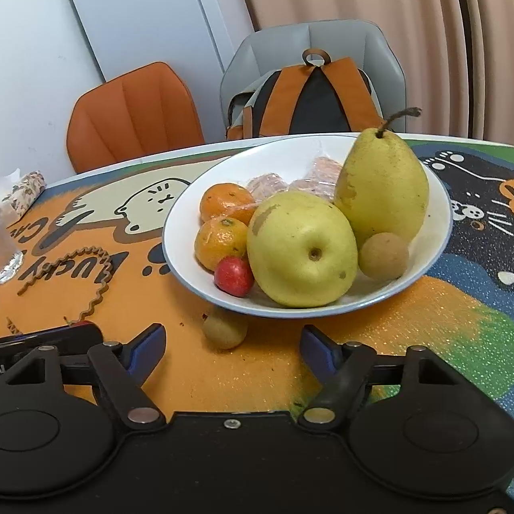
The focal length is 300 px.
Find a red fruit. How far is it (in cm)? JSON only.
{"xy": [233, 273], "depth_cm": 17.1}
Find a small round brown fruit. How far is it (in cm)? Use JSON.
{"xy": [382, 259], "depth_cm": 13.8}
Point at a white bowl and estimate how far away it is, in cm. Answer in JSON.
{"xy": [289, 158], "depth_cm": 27.1}
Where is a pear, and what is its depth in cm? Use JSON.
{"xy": [382, 183], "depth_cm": 13.6}
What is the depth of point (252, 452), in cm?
4.7
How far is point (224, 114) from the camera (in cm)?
72.3
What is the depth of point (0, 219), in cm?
31.1
